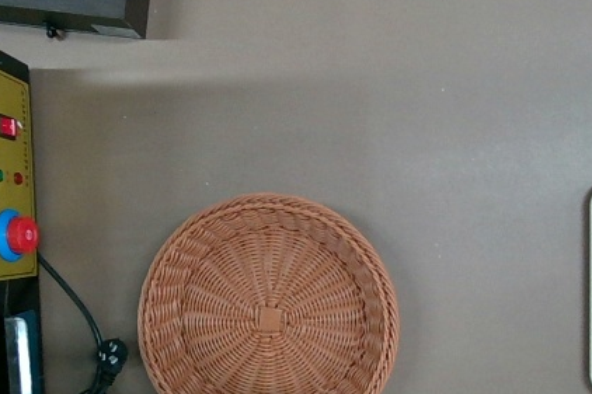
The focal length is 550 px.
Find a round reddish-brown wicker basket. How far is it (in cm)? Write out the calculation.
Location: (268, 307)
Endpoints: (139, 323), (397, 323)
Apparent span = 397 - 139 = 258 px
Actual span ~ 28.7 cm
Distance from the camera = focal length * actual span / apparent span = 550 * 28.7 / 258 = 61.2 cm
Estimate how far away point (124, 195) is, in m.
0.659
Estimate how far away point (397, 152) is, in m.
0.645
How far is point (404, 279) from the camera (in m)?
0.650
